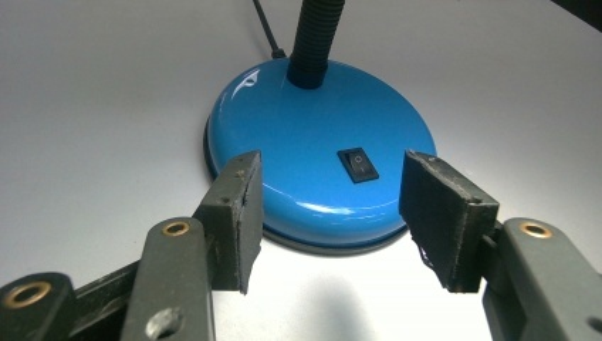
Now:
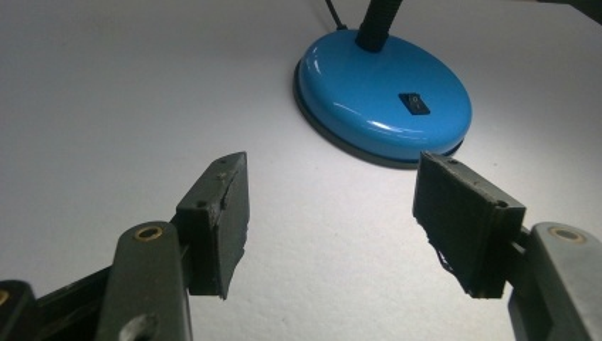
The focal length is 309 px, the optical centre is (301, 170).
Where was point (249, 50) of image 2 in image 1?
[152, 96]
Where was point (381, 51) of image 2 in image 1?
[319, 87]
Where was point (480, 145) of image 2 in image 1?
hidden
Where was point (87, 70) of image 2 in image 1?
out of view
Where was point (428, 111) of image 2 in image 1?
[376, 175]
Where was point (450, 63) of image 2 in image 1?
[413, 84]
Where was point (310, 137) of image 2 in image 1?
hidden
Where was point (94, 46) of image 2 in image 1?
out of view
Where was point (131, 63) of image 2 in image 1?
out of view
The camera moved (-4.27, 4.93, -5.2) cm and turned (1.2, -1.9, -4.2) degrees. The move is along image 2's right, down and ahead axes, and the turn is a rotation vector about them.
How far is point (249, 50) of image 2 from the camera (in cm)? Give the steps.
In image 1: (152, 96)
Lens distortion: small
Corrected for the turn = (152, 96) rotated by (-1.2, 1.9, 4.2) degrees = (171, 94)
Shift in x = 171 − 249 = -78 px
Pixels from centre = 171 − 301 = -130 px
Depth = (focal length × move right − pixels from centre × move ahead) ÷ shift = (309 × (-4.27) − (-130) × (-5.2)) ÷ (-78) = (-1319.43 − 676) ÷ (-78) = -1995.43 ÷ (-78) = 25.6 cm
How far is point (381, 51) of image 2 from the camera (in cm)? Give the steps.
In image 1: (319, 87)
Lens distortion: small
Corrected for the turn = (319, 87) rotated by (-1.2, 1.9, 4.2) degrees = (335, 96)
Shift in x = 335 − 381 = -46 px
Pixels from centre = 335 − 301 = 34 px
Depth = (focal length × move right − pixels from centre × move ahead) ÷ shift = (309 × (-4.27) − 34 × (-5.2)) ÷ (-46) = (-1319.43 − (-176.8)) ÷ (-46) = -1142.63 ÷ (-46) = 24.8 cm
